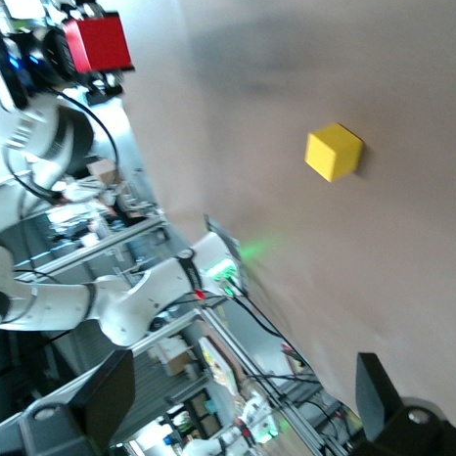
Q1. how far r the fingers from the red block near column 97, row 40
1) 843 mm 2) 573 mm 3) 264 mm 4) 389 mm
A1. 4

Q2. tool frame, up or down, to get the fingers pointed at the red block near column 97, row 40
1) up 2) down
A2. 1

